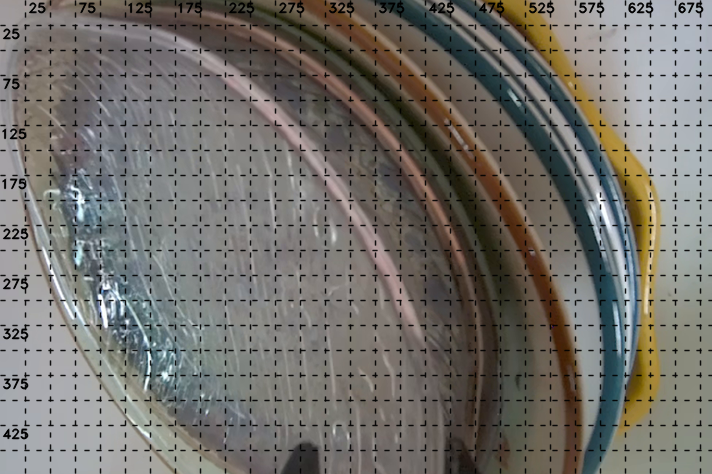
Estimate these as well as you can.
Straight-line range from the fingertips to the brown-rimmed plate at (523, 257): 0.049 m.
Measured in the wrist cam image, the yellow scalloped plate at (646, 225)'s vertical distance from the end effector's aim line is 0.030 m up.
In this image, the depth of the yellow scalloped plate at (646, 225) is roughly 0.112 m.
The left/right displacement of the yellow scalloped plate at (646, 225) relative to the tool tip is 0.063 m to the right.
